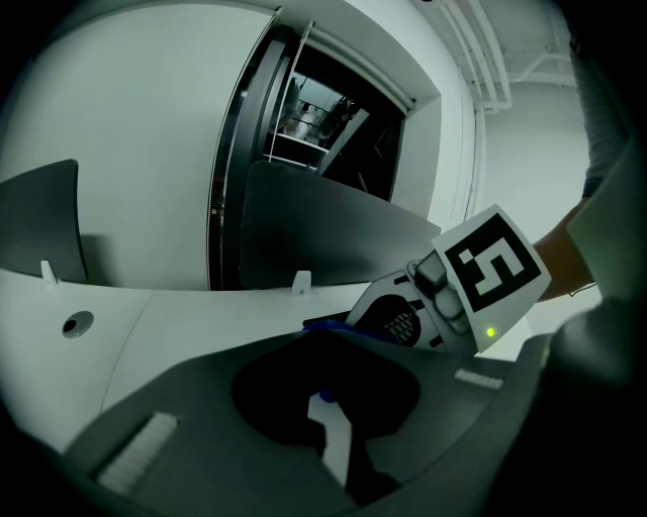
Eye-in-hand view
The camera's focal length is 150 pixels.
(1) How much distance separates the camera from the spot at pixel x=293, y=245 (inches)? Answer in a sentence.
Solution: The spot at pixel x=293, y=245 lies at roughly 11.5 in from the camera.
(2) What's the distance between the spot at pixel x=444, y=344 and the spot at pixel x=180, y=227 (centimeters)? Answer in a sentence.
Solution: The actual distance between the spot at pixel x=444, y=344 and the spot at pixel x=180, y=227 is close to 54.8 cm.
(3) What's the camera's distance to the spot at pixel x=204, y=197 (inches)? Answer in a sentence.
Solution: In camera coordinates, the spot at pixel x=204, y=197 has a depth of 13.1 in.
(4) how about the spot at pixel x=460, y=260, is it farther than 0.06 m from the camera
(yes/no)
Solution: Yes
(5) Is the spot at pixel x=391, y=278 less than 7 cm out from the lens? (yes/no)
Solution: No
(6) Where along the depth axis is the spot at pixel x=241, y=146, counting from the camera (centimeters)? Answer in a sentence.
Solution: The camera sees the spot at pixel x=241, y=146 at a depth of 39.4 cm.
